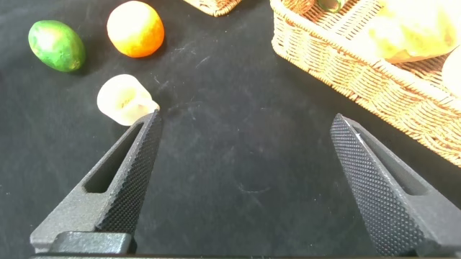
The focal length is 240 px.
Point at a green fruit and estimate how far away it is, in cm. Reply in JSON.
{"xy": [55, 42], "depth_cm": 31.5}
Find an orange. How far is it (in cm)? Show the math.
Pixel: (135, 25)
Endpoints: (113, 44), (158, 14)
Size in the image = √((158 − 113)² + (44 − 14)²) = 54 px
True size ≈ 7.3 cm
Depth = focal length × true size ÷ size in the image = 240 × 7.3 ÷ 54 = 32.4 cm
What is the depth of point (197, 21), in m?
0.347
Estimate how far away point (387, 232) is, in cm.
8.0
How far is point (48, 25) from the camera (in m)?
0.321
